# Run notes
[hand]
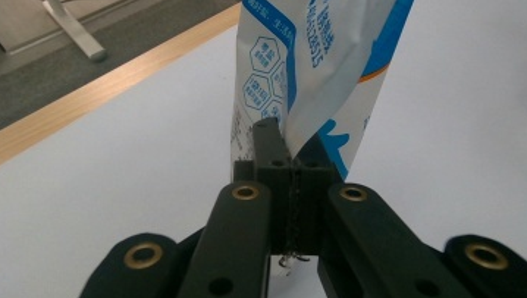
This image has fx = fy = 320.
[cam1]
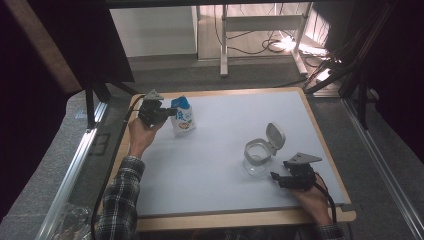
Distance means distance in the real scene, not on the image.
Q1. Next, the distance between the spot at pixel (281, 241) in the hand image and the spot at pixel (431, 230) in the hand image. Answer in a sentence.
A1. It's about 6.8 inches.

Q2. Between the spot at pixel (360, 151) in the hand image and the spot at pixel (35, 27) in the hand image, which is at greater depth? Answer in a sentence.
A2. The spot at pixel (35, 27) in the hand image lies farther out.

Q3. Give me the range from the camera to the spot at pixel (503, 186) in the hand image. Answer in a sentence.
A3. That's 9.5 inches.

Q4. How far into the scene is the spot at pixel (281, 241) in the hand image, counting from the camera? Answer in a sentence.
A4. That's 3.5 inches.

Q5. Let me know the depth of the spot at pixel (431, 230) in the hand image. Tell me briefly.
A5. 8.6 inches or so.

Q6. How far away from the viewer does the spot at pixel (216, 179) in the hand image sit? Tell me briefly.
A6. Roughly 9.2 inches from the viewpoint.

